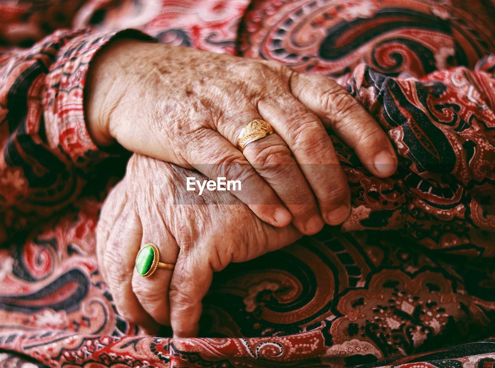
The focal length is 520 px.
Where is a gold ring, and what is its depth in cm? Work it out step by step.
Position in the image: (150, 260)
Opposite edges: (135, 256), (173, 269)
Size in the image = sqrt((173 - 135)^2 + (269 - 256)^2) = 40 px
True size: about 2.0 cm
Depth = focal length * true size / size in the image = 520 * 2.0 / 40 = 26.0 cm
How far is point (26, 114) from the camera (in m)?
0.325
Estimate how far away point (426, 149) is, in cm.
25.6
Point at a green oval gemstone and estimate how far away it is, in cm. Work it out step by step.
Position in the image: (145, 260)
Opposite edges: (140, 274), (149, 245)
Size in the image = sqrt((149 - 140)^2 + (274 - 245)^2) = 30 px
True size: about 1.6 cm
Depth = focal length * true size / size in the image = 520 * 1.6 / 30 = 27.7 cm
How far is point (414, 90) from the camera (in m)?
0.268
